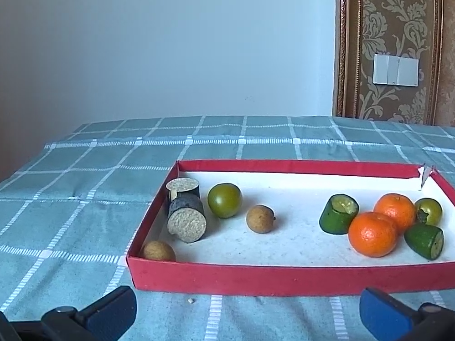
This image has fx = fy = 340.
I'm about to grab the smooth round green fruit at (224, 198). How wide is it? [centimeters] roughly 3.3 centimeters
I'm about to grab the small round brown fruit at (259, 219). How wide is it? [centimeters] roughly 2.6 centimeters
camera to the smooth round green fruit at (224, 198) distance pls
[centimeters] roughly 32.5 centimeters
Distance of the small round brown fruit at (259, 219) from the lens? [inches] roughly 12.0 inches
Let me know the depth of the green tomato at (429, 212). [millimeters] roughly 303 millimeters
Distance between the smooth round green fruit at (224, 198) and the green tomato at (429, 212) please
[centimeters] roughly 20.4 centimeters
